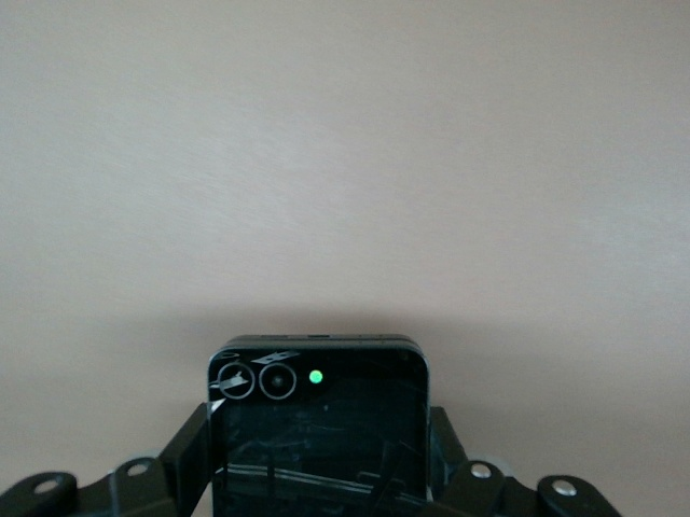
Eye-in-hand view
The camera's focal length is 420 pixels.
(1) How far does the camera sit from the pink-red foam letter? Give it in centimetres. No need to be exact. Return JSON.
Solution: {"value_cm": null}
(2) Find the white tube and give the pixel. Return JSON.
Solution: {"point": null}
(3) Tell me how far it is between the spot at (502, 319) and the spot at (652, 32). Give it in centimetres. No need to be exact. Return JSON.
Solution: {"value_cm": 19}
